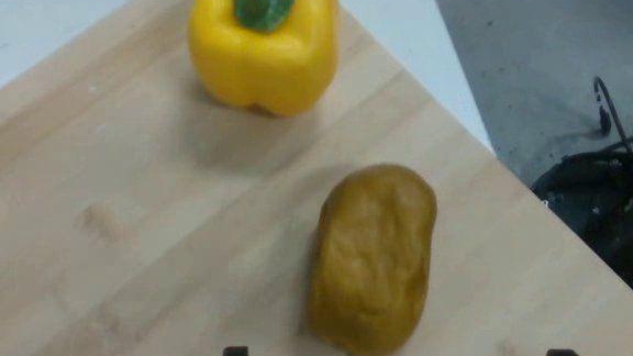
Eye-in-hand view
How far is the potato located at x=377, y=215 from where the picture was taken?
a) 12 inches
b) 6 inches
a)
The potato located at x=377, y=215 length?
a) 4 inches
b) 2 inches
a)
Would the potato located at x=377, y=215 go between two walls 1 inch apart?
a) No
b) Yes
a)
